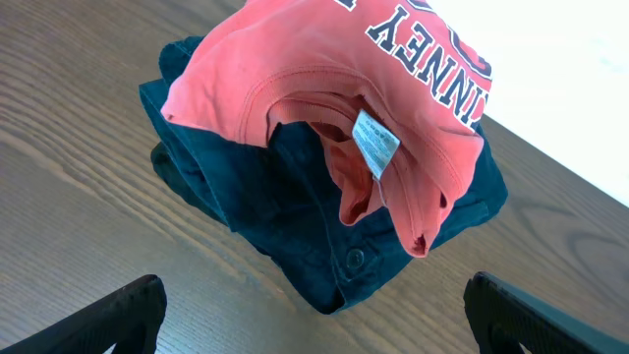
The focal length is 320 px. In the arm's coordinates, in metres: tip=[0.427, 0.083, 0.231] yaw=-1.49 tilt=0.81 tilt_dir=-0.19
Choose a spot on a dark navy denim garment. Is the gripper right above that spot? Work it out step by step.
Dark navy denim garment: at (265, 190)
Spot straight below the gripper: (249, 284)
Gap right in the image ≈ -0.002 m
Gap up in the image ≈ 0.066 m
Image right, in the arm's axes = (cos(yaw), sin(yaw)) = (cos(-1.49), sin(-1.49)) = (0.081, -0.997)
Image up, in the arm's axes = (-sin(yaw), cos(yaw)) = (0.997, 0.081)
Move = gap right × image right + gap up × image up = -0.002 × (0.081, -0.997) + 0.066 × (0.997, 0.081) = (0.066, 0.007) m
Target = tip + move = (0.427, 0.083) + (0.066, 0.007) = (0.493, 0.090) m
Length of the move = √(0.066² + 0.007²) = 0.066 m
Lined up (within 0.02 m)? 0.066 ≥ 0.02, so no
